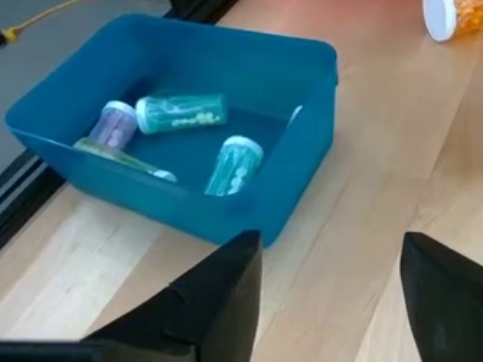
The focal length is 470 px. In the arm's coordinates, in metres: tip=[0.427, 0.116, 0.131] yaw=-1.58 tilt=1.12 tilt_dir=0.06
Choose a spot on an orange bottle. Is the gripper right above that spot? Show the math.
Orange bottle: at (475, 3)
Spot straight below the gripper: below the picture
Error right in the picture: about 0.116 m
Error up in the picture: about 0.274 m
Picture right, in the arm's axes = (cos(yaw), sin(yaw)) = (cos(-1.58), sin(-1.58)) = (-0.009, -1.000)
Picture up, in the arm's axes = (-sin(yaw), cos(yaw)) = (1.000, -0.009)
Move = error right * picture right + error up * picture up = 0.116 * (-0.009, -1.000) + 0.274 * (1.000, -0.009) = (0.273, -0.118) m
Goal = tip + move = (0.427, 0.116) + (0.273, -0.118) = (0.700, -0.002) m
Distance to move = sqrt(0.273^2 + (-0.118)^2) = 0.297 m
Lined up (within 0.02 m)? 0.297 >= 0.02, so no
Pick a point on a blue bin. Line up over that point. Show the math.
Blue bin: at (150, 55)
Spot straight below the gripper: below the picture
Error right in the picture: about -0.134 m
Error up in the picture: about 0.258 m
Picture right, in the arm's axes = (cos(yaw), sin(yaw)) = (cos(-1.58), sin(-1.58)) = (-0.009, -1.000)
Picture up, in the arm's axes = (-sin(yaw), cos(yaw)) = (1.000, -0.009)
Move = error right * picture right + error up * picture up = -0.134 * (-0.009, -1.000) + 0.258 * (1.000, -0.009) = (0.259, 0.132) m
Goal = tip + move = (0.427, 0.116) + (0.259, 0.132) = (0.686, 0.248) m
Distance to move = sqrt(0.259^2 + 0.132^2) = 0.291 m
Lined up already (within 0.02 m)? 0.291 >= 0.02, so no
